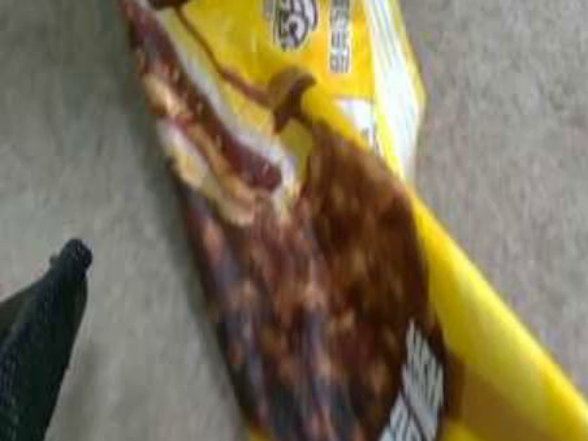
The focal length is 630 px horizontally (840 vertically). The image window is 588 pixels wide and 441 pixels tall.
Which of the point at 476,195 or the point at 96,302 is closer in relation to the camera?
the point at 96,302

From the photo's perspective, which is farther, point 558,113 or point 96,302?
point 558,113

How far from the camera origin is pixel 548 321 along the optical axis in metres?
0.17

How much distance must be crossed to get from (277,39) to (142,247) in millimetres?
49

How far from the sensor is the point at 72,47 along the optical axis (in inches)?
6.53

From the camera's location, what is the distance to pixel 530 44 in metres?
0.21

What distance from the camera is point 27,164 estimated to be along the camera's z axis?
0.496ft

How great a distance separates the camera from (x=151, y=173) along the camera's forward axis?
0.514 feet

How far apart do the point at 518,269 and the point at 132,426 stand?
106 millimetres

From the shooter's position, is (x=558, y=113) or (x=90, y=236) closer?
(x=90, y=236)

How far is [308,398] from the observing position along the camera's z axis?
5.10 inches

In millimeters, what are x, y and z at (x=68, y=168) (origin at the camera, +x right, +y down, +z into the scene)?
(-54, -9, 153)

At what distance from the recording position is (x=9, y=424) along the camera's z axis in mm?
93

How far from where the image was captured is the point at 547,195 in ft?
0.60

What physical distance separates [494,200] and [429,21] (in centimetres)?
5.1

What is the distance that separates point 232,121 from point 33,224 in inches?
1.92

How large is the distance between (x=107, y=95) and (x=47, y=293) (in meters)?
0.07

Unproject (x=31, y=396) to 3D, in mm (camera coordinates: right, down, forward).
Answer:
(-42, 21, 100)

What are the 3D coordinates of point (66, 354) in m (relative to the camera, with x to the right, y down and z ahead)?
(-0.041, 0.019, 0.114)

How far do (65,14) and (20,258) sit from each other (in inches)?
2.11

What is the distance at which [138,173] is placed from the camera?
15.6 centimetres
